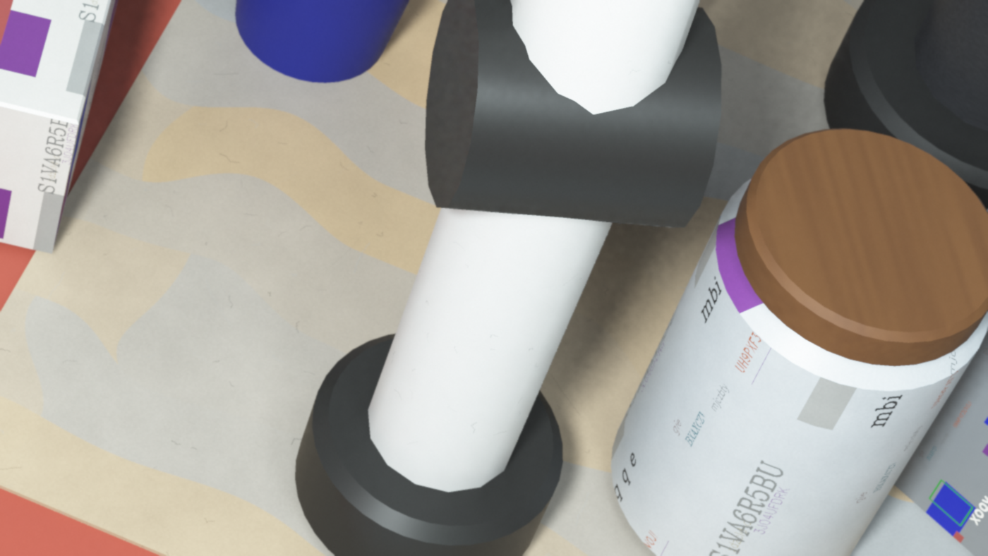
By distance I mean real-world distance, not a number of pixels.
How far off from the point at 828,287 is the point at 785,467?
0.212 ft

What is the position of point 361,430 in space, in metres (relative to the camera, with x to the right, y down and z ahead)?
(-0.038, 0.044, 0.854)

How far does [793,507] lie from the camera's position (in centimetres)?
84.9

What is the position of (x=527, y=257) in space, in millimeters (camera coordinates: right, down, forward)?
(9, -5, 764)

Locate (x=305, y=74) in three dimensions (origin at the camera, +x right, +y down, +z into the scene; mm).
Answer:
(-62, -67, 974)

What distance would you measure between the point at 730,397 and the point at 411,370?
0.089m

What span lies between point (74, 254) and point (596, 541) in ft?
0.599

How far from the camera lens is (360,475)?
84.5cm

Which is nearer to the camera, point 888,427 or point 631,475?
point 888,427

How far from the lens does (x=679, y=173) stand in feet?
2.405

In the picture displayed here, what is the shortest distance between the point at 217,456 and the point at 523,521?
9.6cm

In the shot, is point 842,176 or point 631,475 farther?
point 631,475

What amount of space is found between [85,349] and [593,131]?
9.05 inches

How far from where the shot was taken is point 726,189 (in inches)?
39.10

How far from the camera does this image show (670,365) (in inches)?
33.61

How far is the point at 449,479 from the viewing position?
0.844 meters

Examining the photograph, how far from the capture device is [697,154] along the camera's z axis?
73.1 cm

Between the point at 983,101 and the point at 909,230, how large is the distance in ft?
0.581

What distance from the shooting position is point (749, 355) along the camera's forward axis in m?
0.813

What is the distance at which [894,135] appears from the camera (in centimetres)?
98.3
